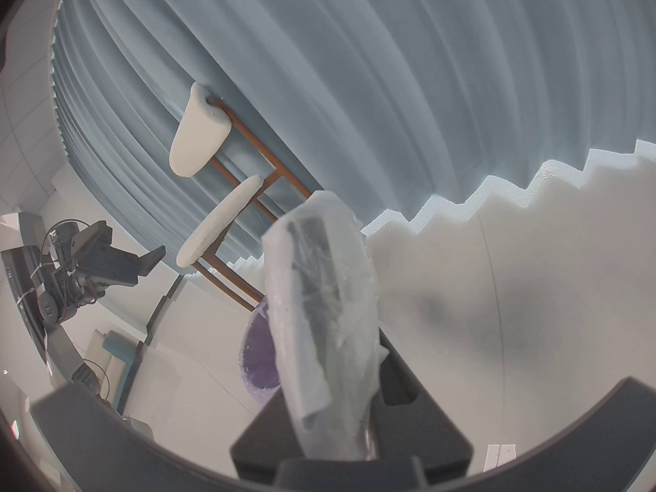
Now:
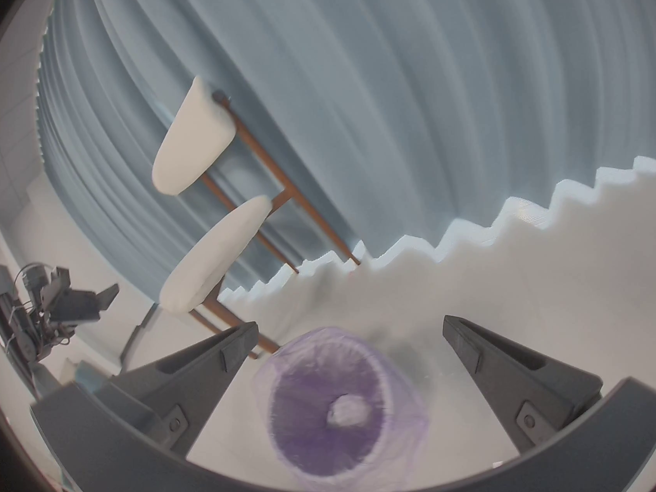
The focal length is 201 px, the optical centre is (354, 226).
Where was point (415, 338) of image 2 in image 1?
[380, 301]
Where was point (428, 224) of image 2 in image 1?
[401, 200]
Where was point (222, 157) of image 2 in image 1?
[225, 145]
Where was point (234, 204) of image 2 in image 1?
[238, 182]
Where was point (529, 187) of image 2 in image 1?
[505, 168]
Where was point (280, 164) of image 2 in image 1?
[271, 148]
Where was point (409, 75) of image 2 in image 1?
[370, 62]
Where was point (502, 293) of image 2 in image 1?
[462, 268]
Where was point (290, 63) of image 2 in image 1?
[269, 62]
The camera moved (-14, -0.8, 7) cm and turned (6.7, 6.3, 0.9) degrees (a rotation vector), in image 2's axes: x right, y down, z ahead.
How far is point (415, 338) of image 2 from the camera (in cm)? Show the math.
Match in image 1: (380, 301)
Lens distortion: too large to triangulate
Depth ≈ 46.4 cm
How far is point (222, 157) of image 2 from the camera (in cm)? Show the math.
Match in image 1: (225, 145)
Lens distortion: too large to triangulate
Depth ≈ 61.0 cm
